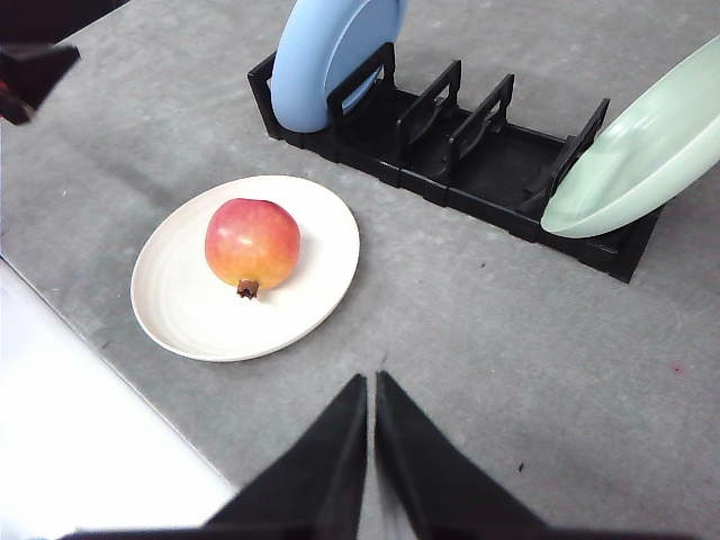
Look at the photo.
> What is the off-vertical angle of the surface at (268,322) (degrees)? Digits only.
85
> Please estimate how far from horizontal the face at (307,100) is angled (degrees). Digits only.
73
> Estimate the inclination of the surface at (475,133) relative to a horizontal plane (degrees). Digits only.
82
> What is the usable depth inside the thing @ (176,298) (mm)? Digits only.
20
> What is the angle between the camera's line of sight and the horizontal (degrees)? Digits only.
53
